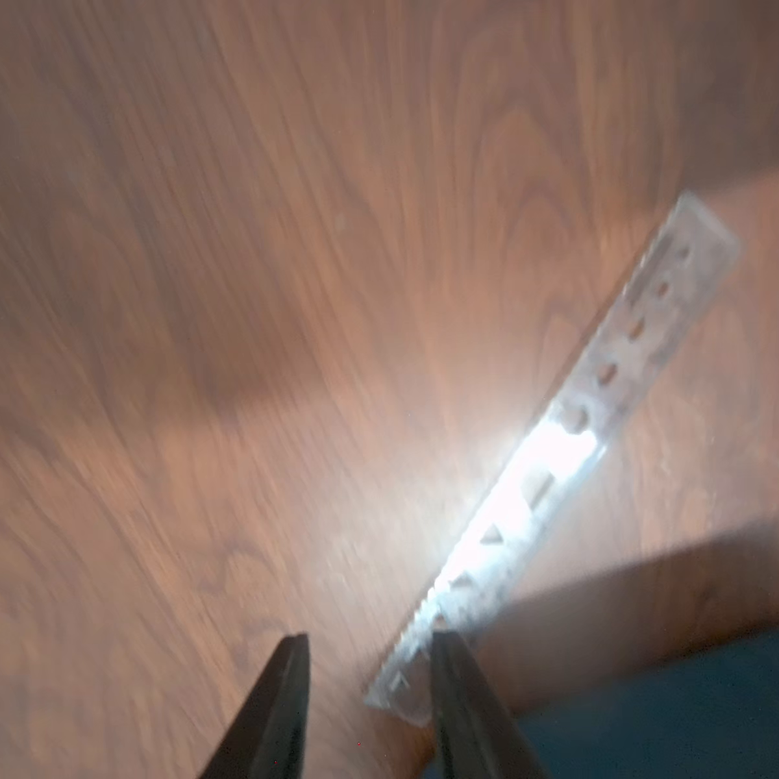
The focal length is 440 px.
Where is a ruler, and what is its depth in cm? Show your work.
Location: (667, 293)
Edge pixels: (392, 712), (716, 217)
Apparent span = √((716 − 392)² + (712 − 217)²) = 592 px
Real span ≈ 22.3 cm
Distance from the camera = focal length × real span / apparent span = 440 × 22.3 / 592 = 16.6 cm
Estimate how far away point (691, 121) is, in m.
0.14
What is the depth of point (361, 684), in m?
0.18
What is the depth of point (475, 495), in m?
0.17
